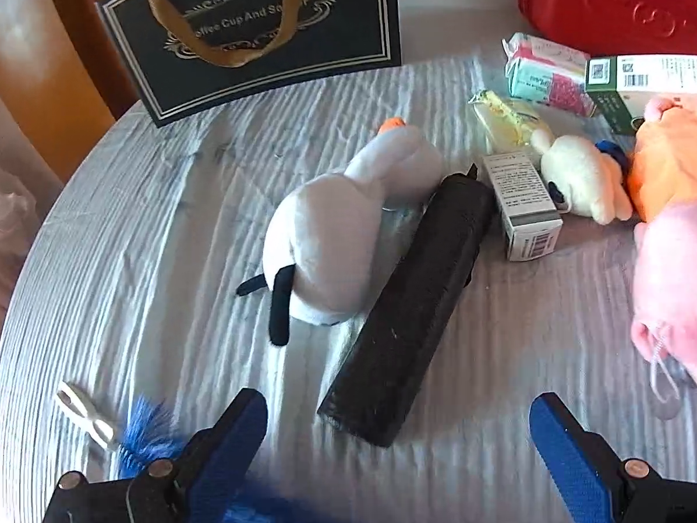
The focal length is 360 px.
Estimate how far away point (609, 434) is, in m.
0.149
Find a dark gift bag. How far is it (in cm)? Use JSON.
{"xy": [226, 18], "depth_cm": 22.0}
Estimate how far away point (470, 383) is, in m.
0.168
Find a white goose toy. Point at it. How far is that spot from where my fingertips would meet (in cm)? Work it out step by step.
Where the fingertips would meet: at (393, 388), depth ≈ 13.1 cm
White goose toy: at (320, 239), depth ≈ 14.4 cm
Forward = object depth - fingertip depth = 14.4 - 13.1 = 1.3 cm
Right of the fingertips ≈ -3.0 cm
Down from the fingertips ≈ -5.8 cm
Distance = √(forward² + right² + down²) = √(1.3² + (-3.0)² + (-5.8)²) = 6.7 cm
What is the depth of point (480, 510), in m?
0.140
